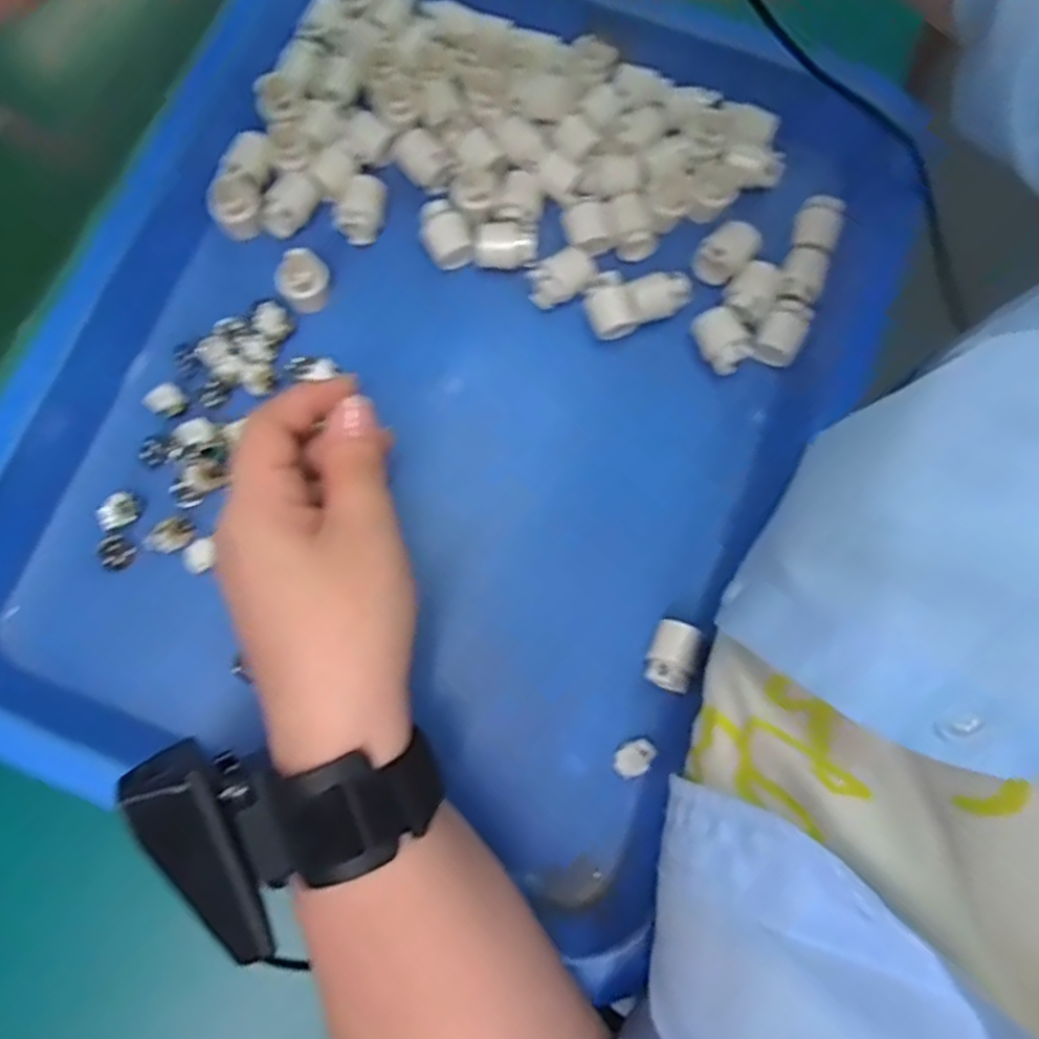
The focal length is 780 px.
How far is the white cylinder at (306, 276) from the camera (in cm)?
36.7
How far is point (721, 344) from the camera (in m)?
0.360
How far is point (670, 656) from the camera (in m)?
0.328
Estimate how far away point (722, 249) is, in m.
0.373
